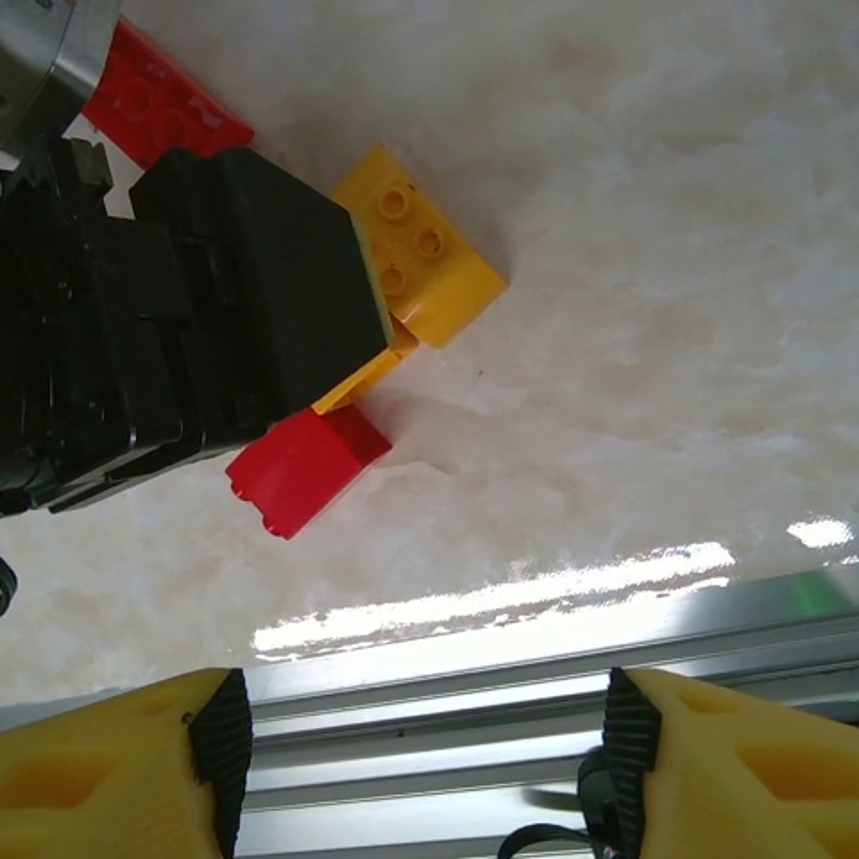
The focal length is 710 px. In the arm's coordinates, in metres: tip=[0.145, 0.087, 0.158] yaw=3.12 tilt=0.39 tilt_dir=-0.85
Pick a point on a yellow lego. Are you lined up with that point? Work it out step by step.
Yellow lego: pixel (437, 285)
Going straight down, the gripper lands at: (543, 468)
Gap right in the picture ≈ -0.032 m
Gap up in the picture ≈ 0.060 m
Picture right, in the arm's axes = (cos(yaw), sin(yaw)) = (cos(3.12), sin(3.12)) = (-1.000, 0.022)
Picture up, in the arm's axes = (-sin(yaw), cos(yaw)) = (-0.022, -1.000)
Move = gap right · picture right + gap up · picture up = -0.032 · (-1.000, 0.022) + 0.060 · (-0.022, -1.000) = (0.031, -0.061) m
Target = tip + move = (0.145, 0.087) + (0.031, -0.061) = (0.176, 0.026) m
Length of the move = √(0.031² + (-0.061)²) = 0.068 m
Lined up (within 0.02 m)? 0.068 ≥ 0.02, so no
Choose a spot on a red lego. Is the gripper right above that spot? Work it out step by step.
Red lego: pixel (147, 106)
Going straight down, the gripper lands at: (543, 468)
Gap right in the picture ≈ -0.128 m
Gap up in the picture ≈ 0.118 m
Picture right, in the arm's axes = (cos(yaw), sin(yaw)) = (cos(3.12), sin(3.12)) = (-1.000, 0.022)
Picture up, in the arm's axes = (-sin(yaw), cos(yaw)) = (-0.022, -1.000)
Move = gap right · picture right + gap up · picture up = -0.128 · (-1.000, 0.022) + 0.118 · (-0.022, -1.000) = (0.125, -0.121) m
Target = tip + move = (0.145, 0.087) + (0.125, -0.121) = (0.270, -0.034) m
Length of the move = √(0.125² + (-0.121)²) = 0.174 m
Lined up (within 0.02 m)? 0.174 ≥ 0.02, so no
